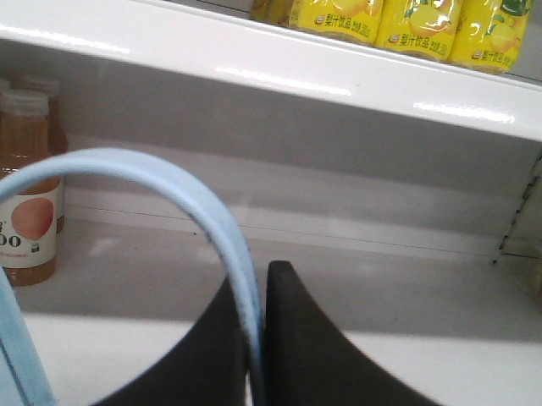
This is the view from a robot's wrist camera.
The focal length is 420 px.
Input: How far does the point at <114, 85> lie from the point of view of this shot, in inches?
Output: From the lens, the point at <114, 85> is about 21.5in away.
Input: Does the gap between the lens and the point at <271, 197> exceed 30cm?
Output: yes
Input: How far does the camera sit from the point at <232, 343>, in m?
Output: The point at <232, 343> sits 0.076m from the camera.
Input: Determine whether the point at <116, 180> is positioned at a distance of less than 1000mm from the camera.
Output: yes
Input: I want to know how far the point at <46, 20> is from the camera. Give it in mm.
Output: The distance from the camera to the point at <46, 20> is 186mm.
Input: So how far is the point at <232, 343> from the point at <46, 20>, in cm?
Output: The direct distance between the point at <232, 343> and the point at <46, 20> works out to 17.6cm.
